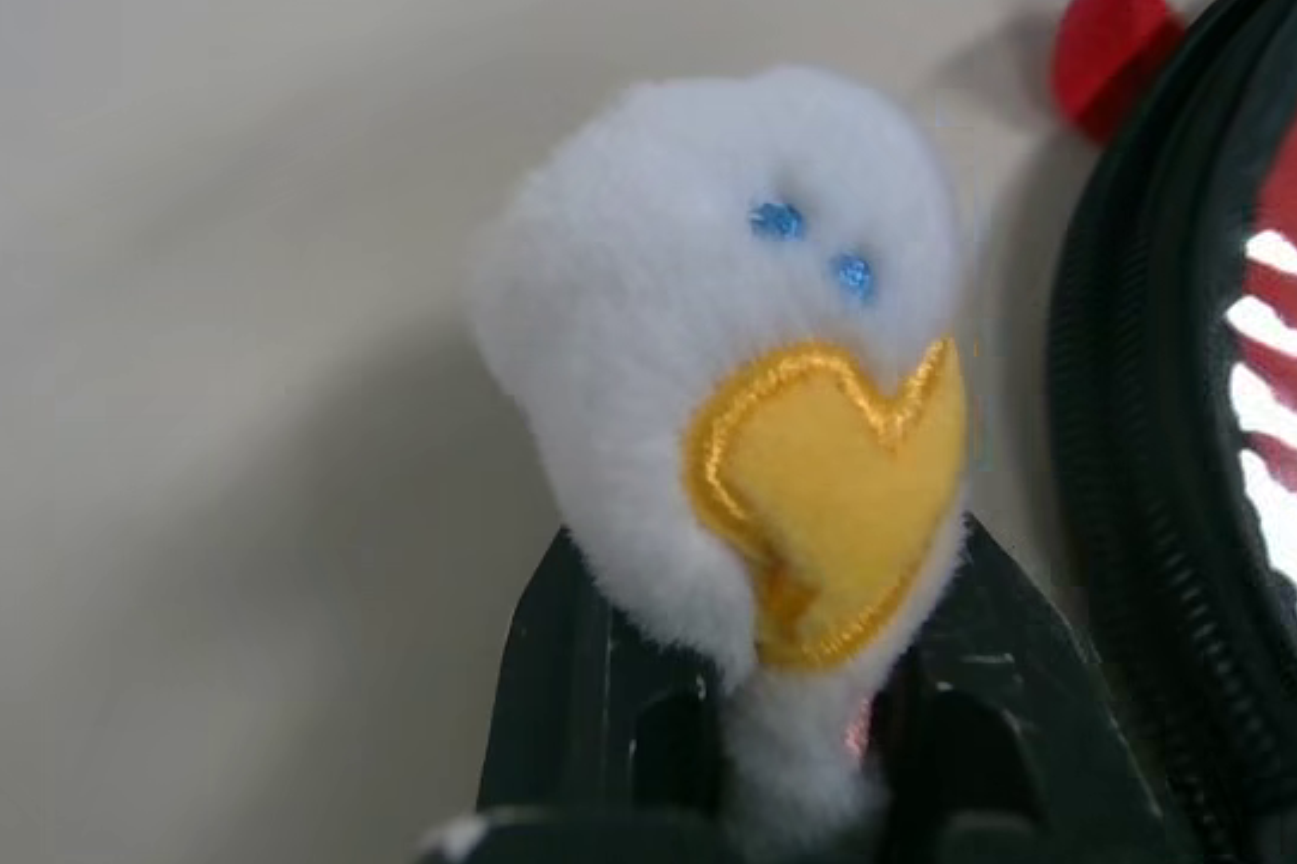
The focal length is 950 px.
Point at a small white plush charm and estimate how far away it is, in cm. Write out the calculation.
Position in the image: (711, 302)
Endpoints: (627, 92), (903, 644)
Apparent size = sqrt((903 - 627)^2 + (644 - 92)^2) = 617 px
Actual size ≈ 4.7 cm
Distance = focal length * actual size / apparent size = 950 * 4.7 / 617 = 7.2 cm
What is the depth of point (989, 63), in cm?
14.5
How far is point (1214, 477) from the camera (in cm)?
9.4
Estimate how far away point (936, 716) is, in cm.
6.3
